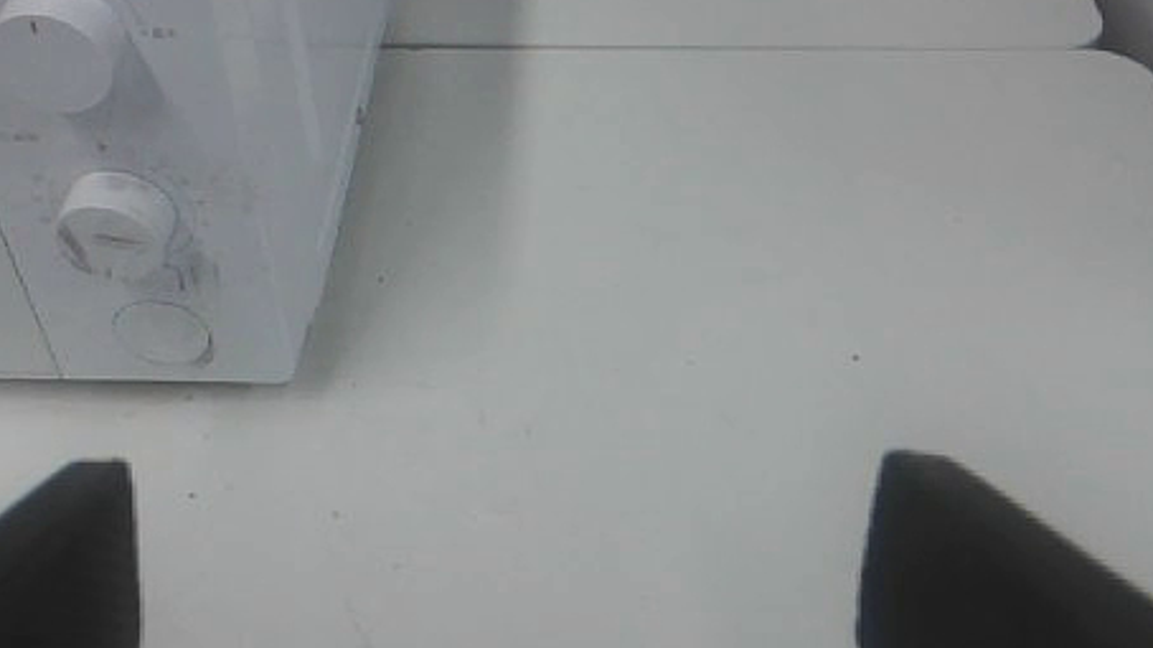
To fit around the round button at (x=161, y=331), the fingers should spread 37 millimeters.
